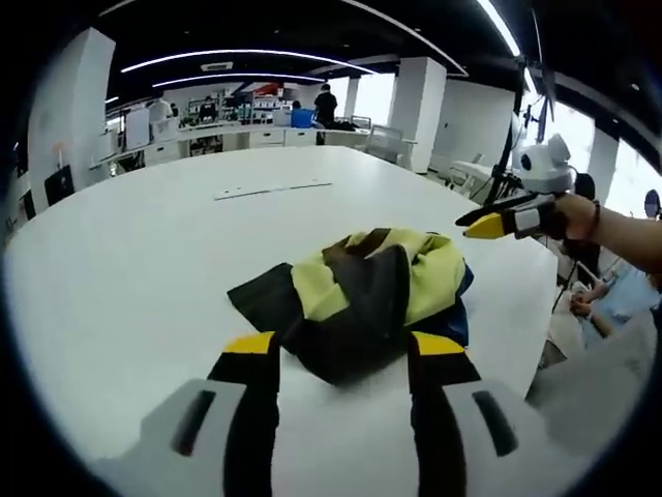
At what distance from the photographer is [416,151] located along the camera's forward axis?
4002 millimetres

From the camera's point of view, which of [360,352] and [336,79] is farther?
[336,79]

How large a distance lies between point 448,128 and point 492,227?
17.523 feet

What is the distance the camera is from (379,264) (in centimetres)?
19.0

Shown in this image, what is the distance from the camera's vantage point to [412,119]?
3730 millimetres

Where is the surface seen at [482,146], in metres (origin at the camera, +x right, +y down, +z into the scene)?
(3.067, -2.096, 3.647)

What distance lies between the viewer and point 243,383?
0.06m

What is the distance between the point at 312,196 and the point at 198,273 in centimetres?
30.4

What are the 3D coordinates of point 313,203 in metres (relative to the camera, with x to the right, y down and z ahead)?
(-0.054, -0.082, 0.439)

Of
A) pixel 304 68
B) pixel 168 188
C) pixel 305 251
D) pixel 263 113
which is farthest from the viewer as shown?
pixel 304 68

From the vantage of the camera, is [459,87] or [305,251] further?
[459,87]

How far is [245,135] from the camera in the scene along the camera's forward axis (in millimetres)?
2088

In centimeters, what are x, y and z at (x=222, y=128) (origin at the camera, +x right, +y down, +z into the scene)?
(-145.5, -141.6, 214.3)

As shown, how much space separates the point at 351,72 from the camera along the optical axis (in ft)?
17.20

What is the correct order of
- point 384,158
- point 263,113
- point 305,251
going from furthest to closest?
1. point 263,113
2. point 384,158
3. point 305,251

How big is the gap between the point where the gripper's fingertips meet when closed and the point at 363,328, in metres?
0.04

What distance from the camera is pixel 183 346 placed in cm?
14.7

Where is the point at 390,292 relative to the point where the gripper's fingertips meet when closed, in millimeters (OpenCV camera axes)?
(41, -13, 38)

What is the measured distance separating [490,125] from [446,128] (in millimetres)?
1145

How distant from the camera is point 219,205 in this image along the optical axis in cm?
38.7

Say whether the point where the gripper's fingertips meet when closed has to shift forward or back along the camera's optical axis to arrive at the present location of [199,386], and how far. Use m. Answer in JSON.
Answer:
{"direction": "back", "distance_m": 0.071}

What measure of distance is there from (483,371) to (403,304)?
12.6 cm

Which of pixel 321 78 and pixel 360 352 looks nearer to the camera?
pixel 360 352

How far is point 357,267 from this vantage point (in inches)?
8.03

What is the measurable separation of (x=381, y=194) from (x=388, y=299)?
42.5 cm

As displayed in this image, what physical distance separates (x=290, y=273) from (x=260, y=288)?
38mm

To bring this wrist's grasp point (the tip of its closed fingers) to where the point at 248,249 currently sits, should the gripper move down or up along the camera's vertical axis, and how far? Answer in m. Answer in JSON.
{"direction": "up", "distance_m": 0.043}
